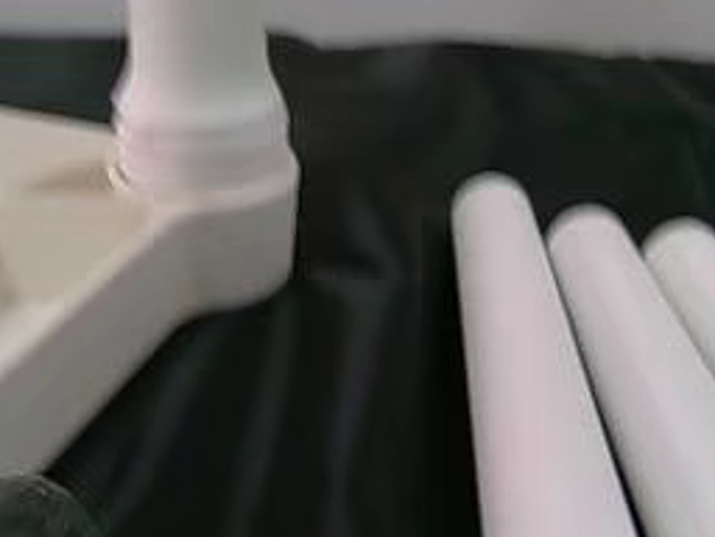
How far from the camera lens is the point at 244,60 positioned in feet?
0.975

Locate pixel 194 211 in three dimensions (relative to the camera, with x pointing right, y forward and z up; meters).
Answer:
(-0.043, 0.296, 0.014)

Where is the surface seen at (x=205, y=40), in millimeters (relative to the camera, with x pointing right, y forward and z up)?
(-38, 290, 56)

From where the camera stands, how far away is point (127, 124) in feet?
0.979

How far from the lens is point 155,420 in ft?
0.891

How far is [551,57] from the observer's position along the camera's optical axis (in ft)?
1.680

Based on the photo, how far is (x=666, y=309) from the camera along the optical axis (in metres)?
0.291

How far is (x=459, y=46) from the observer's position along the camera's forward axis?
51.4 centimetres

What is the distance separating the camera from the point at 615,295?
294mm

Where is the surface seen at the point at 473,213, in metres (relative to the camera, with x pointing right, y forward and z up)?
(0.034, 0.337, 0.015)

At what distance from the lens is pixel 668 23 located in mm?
509

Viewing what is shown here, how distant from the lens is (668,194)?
1.375 feet
